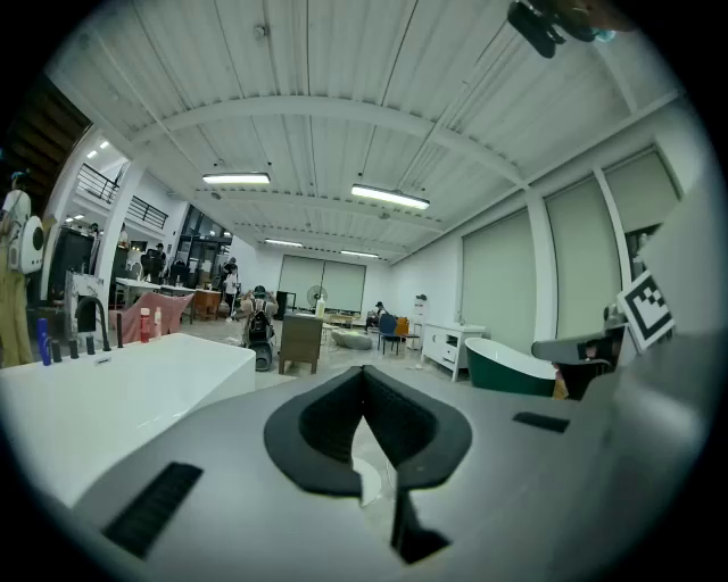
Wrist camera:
Input: Need depth of pixel (297, 143) from the camera. Report lengths in cm.
Output: 176 cm or so.
Input: Could you estimate how far pixel (457, 284) is from the camera in cm?
Output: About 317 cm.
Input: Say whether pixel (490, 322) is located less than 470 cm from the camera that shot this.
Output: yes
Input: Could you estimate how far pixel (302, 190) is from the camera in cm?
Output: Maybe 281 cm.
Input: Pixel (427, 292) — depth in cm?
Output: That's 421 cm.
Input: what depth is pixel (360, 164) at
Report lengths in cm.
Output: Looks like 212 cm.
Input: Checking: how far is pixel (279, 144) from my camera right now in cm?
Output: 174 cm or so.
